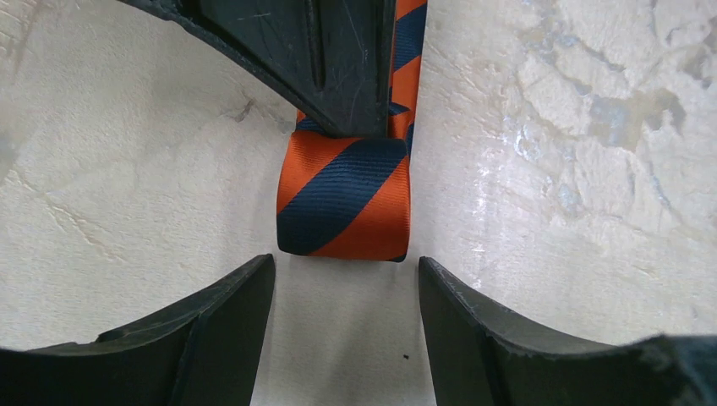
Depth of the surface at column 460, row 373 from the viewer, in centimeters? 8.7cm
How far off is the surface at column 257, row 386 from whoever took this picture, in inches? 5.8in
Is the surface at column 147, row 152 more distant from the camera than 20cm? no
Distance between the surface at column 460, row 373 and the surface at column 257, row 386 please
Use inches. 3.7in
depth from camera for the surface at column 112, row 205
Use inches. 6.1in
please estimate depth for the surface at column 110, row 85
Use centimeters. 16.2cm
